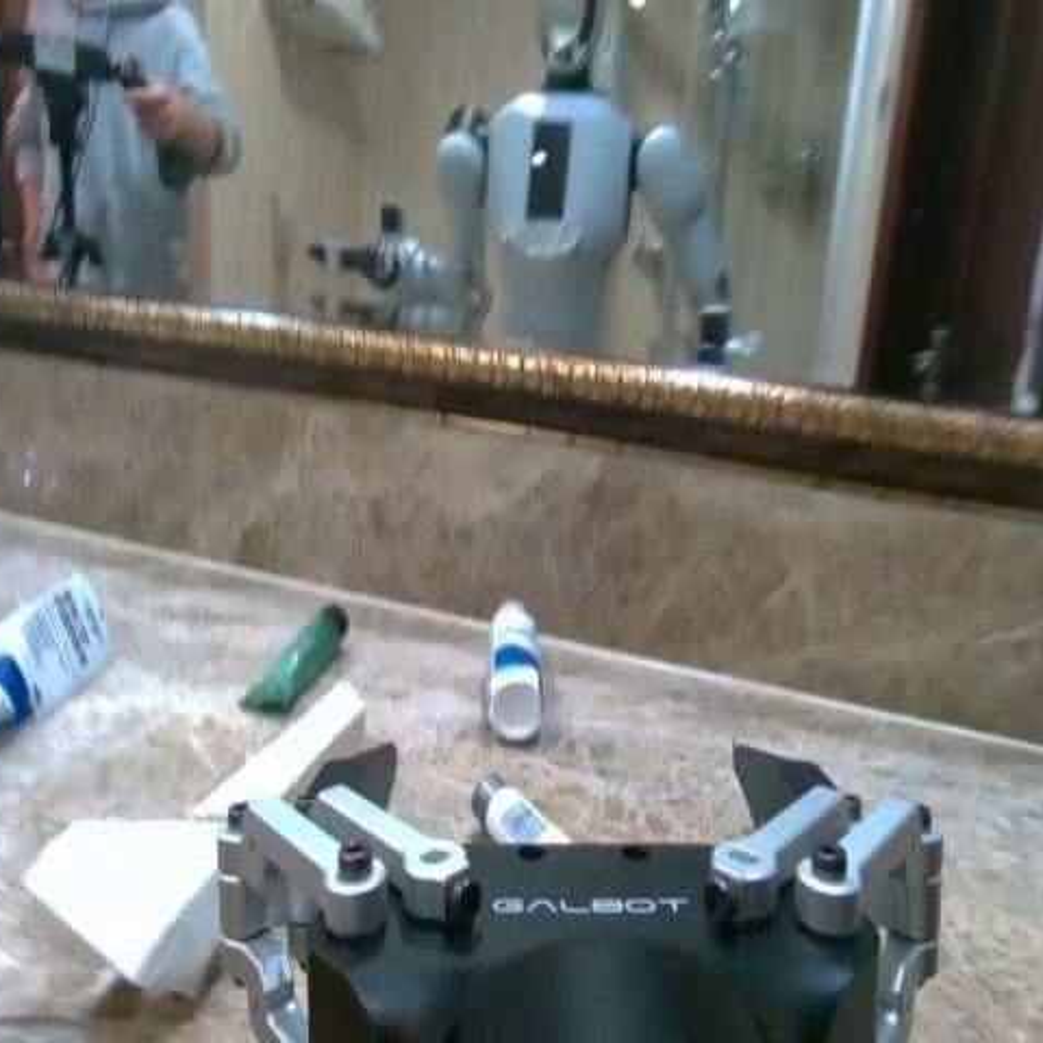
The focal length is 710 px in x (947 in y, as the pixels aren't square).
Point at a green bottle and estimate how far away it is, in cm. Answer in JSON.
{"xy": [294, 672], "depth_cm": 46.9}
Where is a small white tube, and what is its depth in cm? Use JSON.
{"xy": [48, 650], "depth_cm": 43.6}
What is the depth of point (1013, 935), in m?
0.349
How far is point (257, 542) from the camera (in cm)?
64.5
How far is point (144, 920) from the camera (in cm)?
25.4
